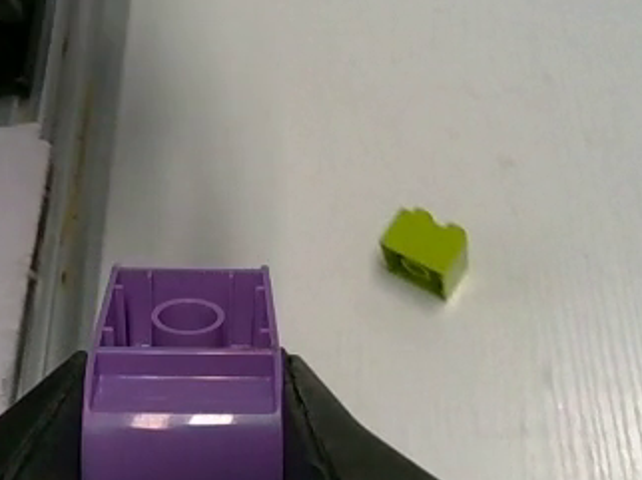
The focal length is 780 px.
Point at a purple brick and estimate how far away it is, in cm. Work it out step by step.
Position in the image: (184, 385)
Opposite edges: (86, 388), (282, 388)
Size in the image = 282 - 86 = 196 px
Physical size ≈ 3.1 cm
Depth = focal length × physical size / size in the image = 780 × 3.1 / 196 = 12.3 cm
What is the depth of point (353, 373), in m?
0.35
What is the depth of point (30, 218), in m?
0.43
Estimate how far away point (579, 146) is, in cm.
35.6
